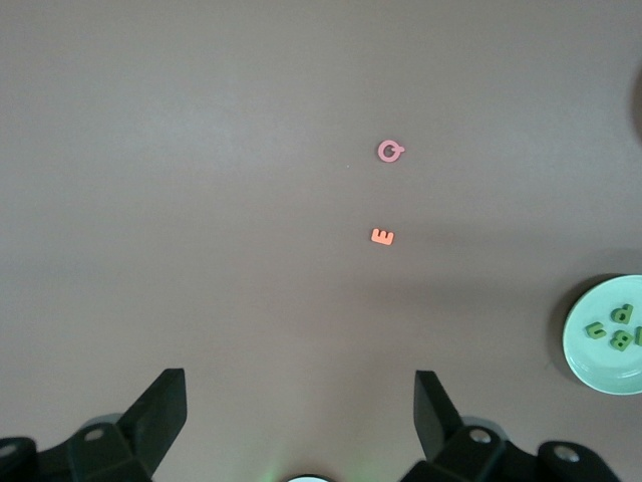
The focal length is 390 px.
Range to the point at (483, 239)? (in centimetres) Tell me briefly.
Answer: The estimated depth of the point at (483, 239) from the camera is 61 cm.
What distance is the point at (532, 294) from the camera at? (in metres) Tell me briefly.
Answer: The estimated depth of the point at (532, 294) from the camera is 0.63 m.
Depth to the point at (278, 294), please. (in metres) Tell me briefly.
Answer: The point at (278, 294) is at a depth of 0.64 m.
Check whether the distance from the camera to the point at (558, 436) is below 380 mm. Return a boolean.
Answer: false
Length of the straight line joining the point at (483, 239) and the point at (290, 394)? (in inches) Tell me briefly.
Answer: The Euclidean distance from the point at (483, 239) to the point at (290, 394) measures 16 in.
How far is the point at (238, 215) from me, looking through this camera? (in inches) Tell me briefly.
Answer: The z-distance from the camera to the point at (238, 215) is 25 in.
